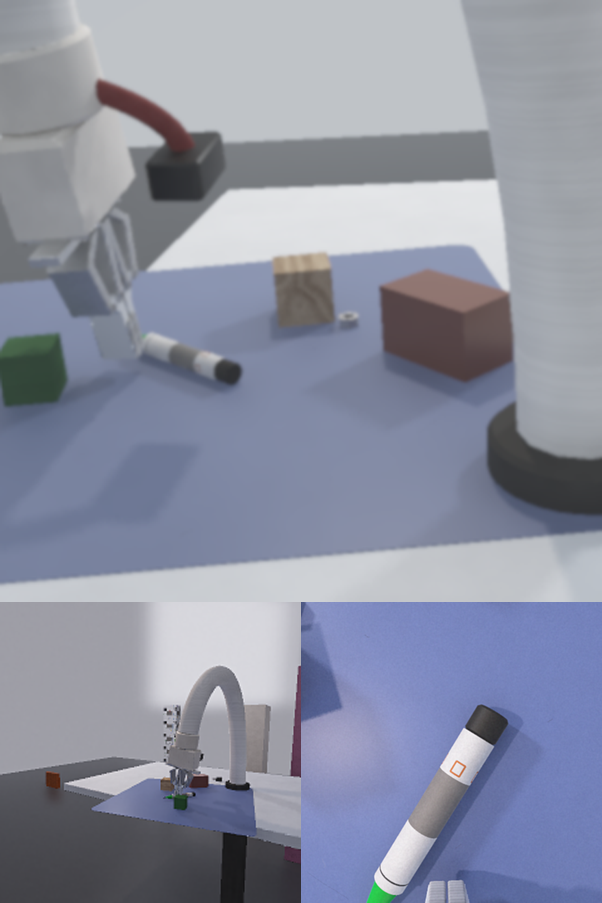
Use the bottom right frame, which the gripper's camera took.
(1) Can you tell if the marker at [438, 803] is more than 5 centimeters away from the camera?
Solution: Yes.
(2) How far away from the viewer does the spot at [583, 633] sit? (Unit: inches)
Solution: 4.6 inches.
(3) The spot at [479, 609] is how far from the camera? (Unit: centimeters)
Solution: 12.3 centimeters.
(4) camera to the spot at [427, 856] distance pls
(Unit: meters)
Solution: 0.129 meters.
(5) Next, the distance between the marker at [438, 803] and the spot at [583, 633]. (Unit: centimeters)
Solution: 9.1 centimeters.
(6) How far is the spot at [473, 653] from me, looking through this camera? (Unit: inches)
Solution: 4.9 inches.
